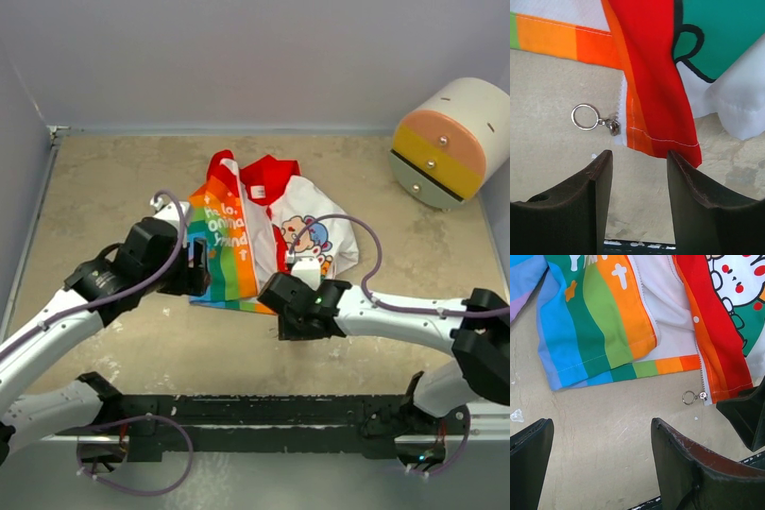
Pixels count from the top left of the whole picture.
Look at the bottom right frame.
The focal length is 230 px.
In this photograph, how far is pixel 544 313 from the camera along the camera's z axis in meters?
0.23

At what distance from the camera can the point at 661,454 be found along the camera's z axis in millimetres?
118

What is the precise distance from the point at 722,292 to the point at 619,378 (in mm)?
171

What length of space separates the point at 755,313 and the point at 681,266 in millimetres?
113

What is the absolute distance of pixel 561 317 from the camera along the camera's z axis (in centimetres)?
24.0

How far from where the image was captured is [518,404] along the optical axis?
0.874ft

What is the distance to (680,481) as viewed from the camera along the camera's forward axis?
8.8 centimetres

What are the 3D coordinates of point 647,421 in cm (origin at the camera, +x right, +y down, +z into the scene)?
(1.3, 5.5, 32.9)

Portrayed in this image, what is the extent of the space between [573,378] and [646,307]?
131 mm

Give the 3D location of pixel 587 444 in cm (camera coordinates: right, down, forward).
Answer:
(-6.8, 8.3, 30.1)

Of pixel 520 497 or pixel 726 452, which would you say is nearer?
pixel 520 497

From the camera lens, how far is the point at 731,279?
0.30 metres

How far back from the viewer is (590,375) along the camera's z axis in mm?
286

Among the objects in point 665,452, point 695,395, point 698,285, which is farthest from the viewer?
point 695,395

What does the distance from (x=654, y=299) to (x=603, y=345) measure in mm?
92

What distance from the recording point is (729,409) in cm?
29.8

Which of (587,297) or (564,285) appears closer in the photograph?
(564,285)
